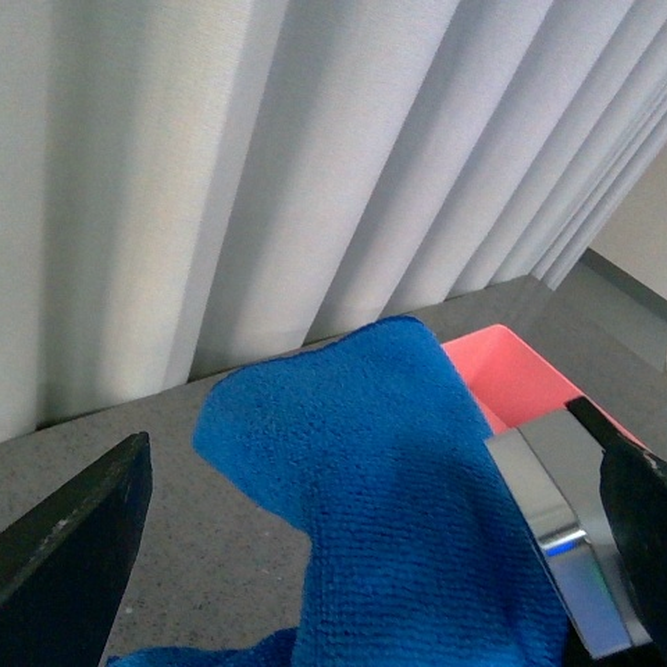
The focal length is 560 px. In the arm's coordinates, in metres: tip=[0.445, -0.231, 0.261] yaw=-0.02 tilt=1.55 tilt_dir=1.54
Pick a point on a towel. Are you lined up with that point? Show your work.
Towel: at (355, 437)
Spot straight below the gripper: (313, 584)
Gap right in the picture ≈ 0.009 m
Gap up in the picture ≈ 0.042 m
Picture right, in the arm's axes = (cos(yaw), sin(yaw)) = (cos(-0.02), sin(-0.02)) = (1.000, -0.020)
Picture up, in the arm's axes = (-sin(yaw), cos(yaw)) = (0.020, 1.000)
Move = gap right · picture right + gap up · picture up = 0.009 · (1.000, -0.020) + 0.042 · (0.020, 1.000) = (0.010, 0.042) m
Target = tip + move = (0.445, -0.231) + (0.010, 0.042) = (0.455, -0.189) m
Length of the move = √(0.010² + 0.042²) = 0.043 m
Lined up (within 0.02 m)? 0.043 ≥ 0.02, so no
